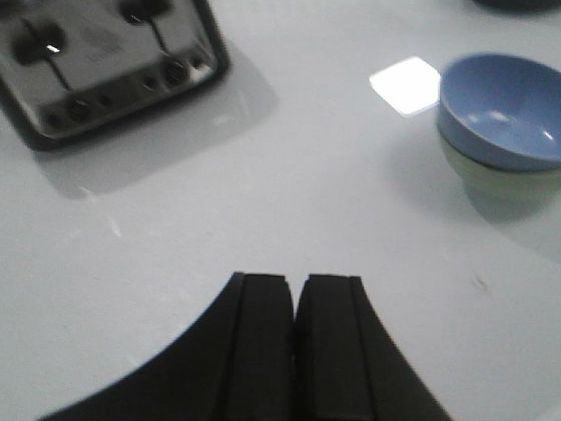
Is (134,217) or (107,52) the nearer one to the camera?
(134,217)

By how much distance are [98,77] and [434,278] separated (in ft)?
1.365

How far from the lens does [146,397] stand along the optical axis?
73 mm

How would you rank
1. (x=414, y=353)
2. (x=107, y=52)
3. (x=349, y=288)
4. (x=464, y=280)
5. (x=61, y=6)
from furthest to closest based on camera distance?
(x=107, y=52) → (x=61, y=6) → (x=464, y=280) → (x=414, y=353) → (x=349, y=288)

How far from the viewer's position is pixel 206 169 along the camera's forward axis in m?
0.530

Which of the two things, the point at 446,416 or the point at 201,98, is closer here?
the point at 446,416

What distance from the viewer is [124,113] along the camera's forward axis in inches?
22.83

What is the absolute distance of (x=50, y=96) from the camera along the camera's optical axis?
1.792 ft

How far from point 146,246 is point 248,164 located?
0.441ft

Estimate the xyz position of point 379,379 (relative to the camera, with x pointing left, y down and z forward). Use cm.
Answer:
(-1.6, 2.8, 8.2)

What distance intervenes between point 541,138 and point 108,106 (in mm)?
456

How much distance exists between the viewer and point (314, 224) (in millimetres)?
450

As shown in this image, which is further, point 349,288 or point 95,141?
point 95,141

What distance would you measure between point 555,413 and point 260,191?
303 millimetres

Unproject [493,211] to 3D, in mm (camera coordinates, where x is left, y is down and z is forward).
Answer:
(-184, 0, 420)

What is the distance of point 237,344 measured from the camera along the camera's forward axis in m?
0.090

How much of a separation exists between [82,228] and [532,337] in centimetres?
41.4

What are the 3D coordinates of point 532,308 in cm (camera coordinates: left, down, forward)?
(-18.3, 7.1, 35.5)

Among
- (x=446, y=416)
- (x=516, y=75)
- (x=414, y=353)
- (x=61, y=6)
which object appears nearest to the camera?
(x=446, y=416)

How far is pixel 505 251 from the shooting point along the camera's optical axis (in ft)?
1.284

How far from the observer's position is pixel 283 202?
47.5cm

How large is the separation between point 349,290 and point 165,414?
0.053 metres

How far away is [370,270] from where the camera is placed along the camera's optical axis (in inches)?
15.91
